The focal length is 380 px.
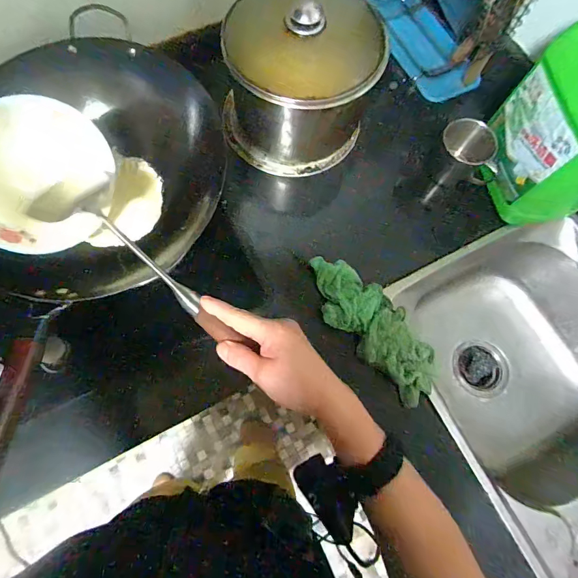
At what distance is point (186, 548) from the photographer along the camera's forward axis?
0.44 meters

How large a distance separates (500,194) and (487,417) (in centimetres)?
42.2

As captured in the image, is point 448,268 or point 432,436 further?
point 448,268

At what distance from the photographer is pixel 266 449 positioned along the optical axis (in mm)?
1258

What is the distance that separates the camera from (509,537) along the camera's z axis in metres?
0.55

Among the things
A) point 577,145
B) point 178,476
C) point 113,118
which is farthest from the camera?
point 178,476

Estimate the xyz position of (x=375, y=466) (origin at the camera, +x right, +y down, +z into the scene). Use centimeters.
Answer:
(7.4, 15.3, 34.9)

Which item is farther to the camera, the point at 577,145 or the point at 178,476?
the point at 178,476

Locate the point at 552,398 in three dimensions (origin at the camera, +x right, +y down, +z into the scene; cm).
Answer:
(48.8, 20.1, 75.4)

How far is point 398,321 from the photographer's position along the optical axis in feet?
1.87

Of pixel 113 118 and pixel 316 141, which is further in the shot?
pixel 316 141

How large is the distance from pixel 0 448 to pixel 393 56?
82.9cm

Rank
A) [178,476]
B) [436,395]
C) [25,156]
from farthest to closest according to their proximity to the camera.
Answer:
[178,476], [436,395], [25,156]

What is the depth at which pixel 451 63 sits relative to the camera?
0.66 m

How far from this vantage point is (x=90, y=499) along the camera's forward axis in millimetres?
1179

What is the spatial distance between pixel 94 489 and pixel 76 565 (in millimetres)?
960

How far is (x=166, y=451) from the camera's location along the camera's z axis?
4.080 feet

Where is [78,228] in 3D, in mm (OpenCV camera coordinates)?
(-274, -79, 480)

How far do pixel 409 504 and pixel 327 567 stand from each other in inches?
4.45

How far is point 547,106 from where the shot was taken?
509mm

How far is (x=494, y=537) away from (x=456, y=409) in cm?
26.2

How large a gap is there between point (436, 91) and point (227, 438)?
3.711ft

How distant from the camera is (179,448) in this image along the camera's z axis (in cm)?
125.4
